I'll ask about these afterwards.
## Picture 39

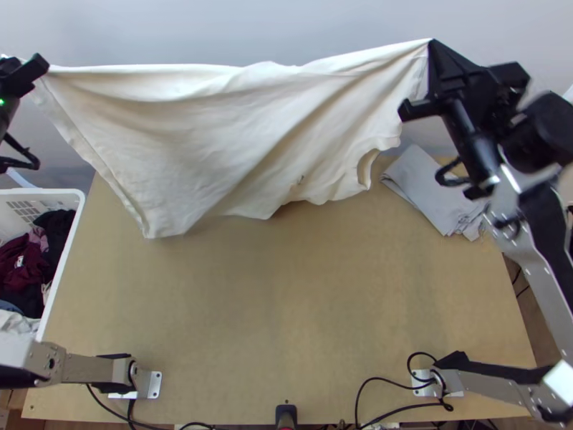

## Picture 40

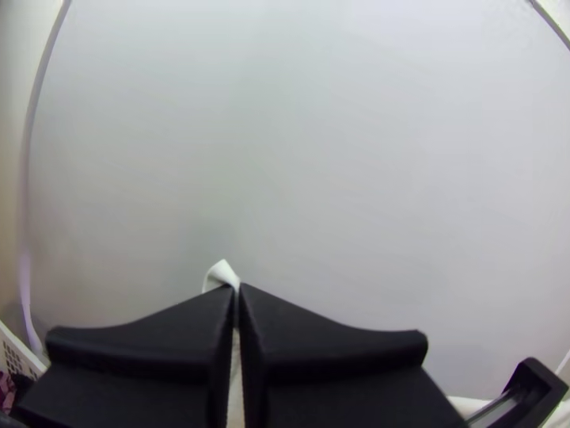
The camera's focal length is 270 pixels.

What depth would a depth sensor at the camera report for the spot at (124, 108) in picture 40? 41.6 cm
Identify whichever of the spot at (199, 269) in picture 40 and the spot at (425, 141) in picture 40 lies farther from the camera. the spot at (199, 269) in picture 40
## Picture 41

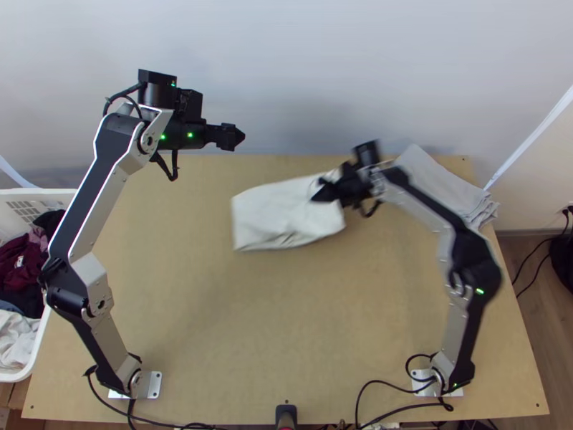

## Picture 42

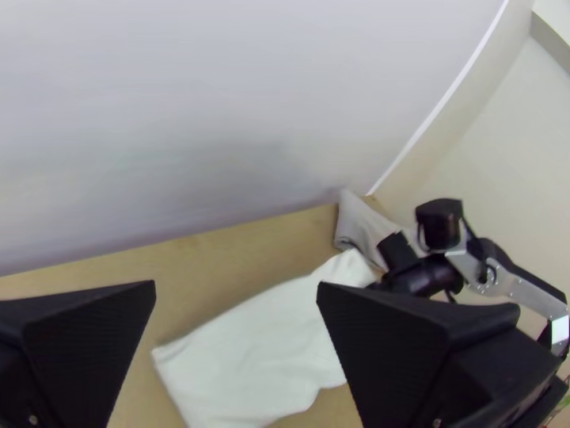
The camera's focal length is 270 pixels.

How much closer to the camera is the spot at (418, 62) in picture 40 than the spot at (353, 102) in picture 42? 18.9 cm
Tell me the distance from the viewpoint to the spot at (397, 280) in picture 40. 45.7 cm
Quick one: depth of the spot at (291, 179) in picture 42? 68.0 cm
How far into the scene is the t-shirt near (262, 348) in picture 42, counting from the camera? 39.0 cm
